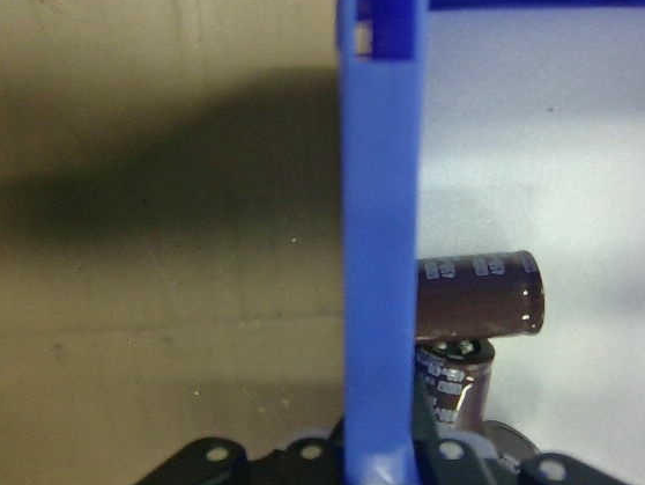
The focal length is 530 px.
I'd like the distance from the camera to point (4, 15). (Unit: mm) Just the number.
246

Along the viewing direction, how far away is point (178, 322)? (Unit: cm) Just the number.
28.7

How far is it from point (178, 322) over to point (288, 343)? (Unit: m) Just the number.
0.059

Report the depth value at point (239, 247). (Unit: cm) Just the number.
27.6

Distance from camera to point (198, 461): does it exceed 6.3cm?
yes

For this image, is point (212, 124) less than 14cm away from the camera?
no

